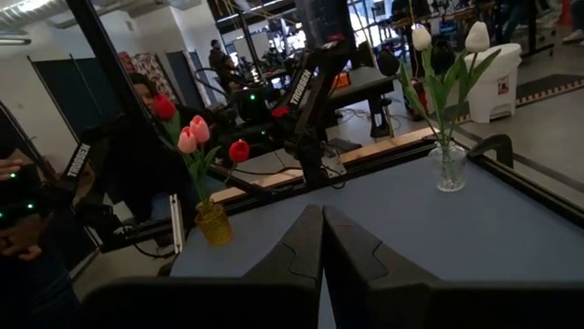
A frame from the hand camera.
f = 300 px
* **the spot at pixel <161, 20> observed depth:** 4.82 m
* **shallower of the spot at pixel <359, 65> and the spot at pixel <565, 14>:** the spot at pixel <359, 65>
* **farther of the spot at pixel <32, 115> and the spot at pixel <537, 88>:** the spot at pixel <32, 115>
* **estimated depth of the spot at pixel <174, 158>:** 0.75 m
* **the spot at pixel <124, 46> camera range:** 4.54 m
* **true distance the spot at pixel <359, 65> to the spot at pixel <161, 20>:** 4.52 m
